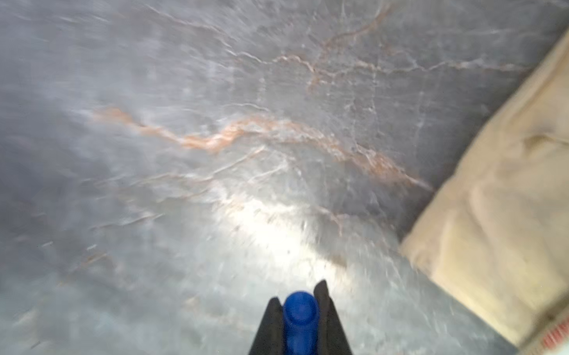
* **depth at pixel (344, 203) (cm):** 12.5
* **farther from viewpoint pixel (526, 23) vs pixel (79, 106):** pixel (79, 106)
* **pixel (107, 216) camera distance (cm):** 16.0
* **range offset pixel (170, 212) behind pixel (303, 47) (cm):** 3.7
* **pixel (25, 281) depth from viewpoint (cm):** 19.0
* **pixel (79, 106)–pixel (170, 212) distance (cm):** 7.2
